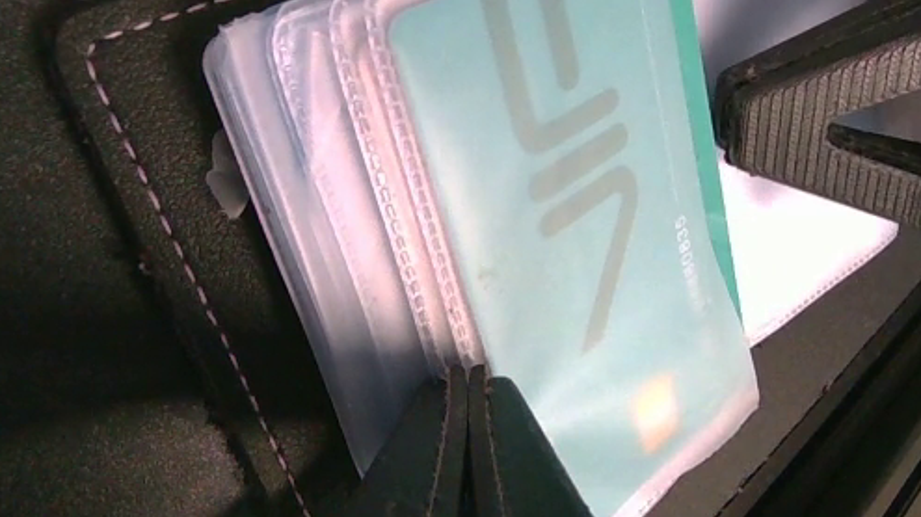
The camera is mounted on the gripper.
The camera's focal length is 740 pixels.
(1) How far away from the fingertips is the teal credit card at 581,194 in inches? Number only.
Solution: 1.3
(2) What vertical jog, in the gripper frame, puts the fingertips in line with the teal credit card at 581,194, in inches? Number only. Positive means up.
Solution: 0.9
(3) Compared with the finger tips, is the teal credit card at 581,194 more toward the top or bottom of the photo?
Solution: top
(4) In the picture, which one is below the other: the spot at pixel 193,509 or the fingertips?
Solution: the spot at pixel 193,509
